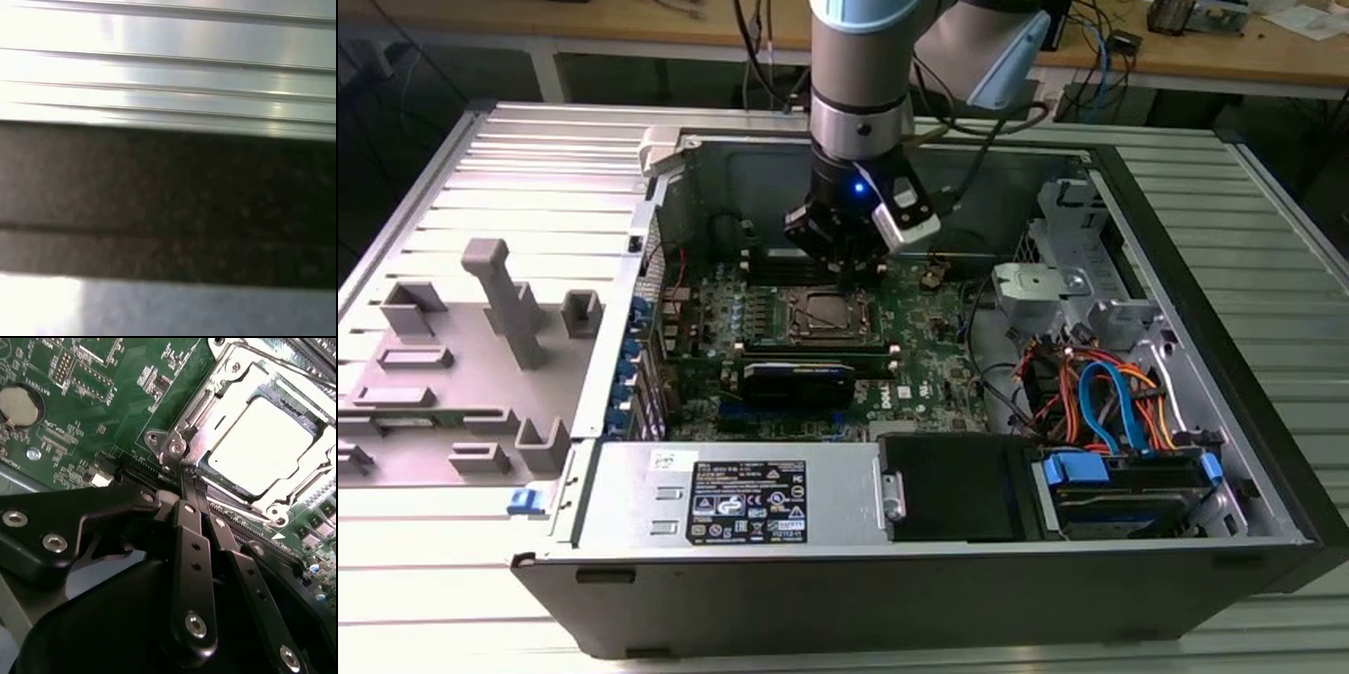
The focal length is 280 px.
Relative to the camera, the point at (196, 566) sits at a depth of 86 mm.
When the point at (76, 421) and the point at (215, 543) are compared by distance to the camera, the closer is the point at (215, 543).
The thin metal lever rod located at (312, 378) is farther from the camera than the point at (168, 616) by 62 mm.
Going straight from the point at (168, 616) to the coin battery located at (17, 404) covers 130 mm.
The estimated distance from the point at (240, 575) to the thin metal lever rod located at (312, 378) is 100 mm.
The point at (215, 543) and the point at (196, 566) are 26 mm apart.
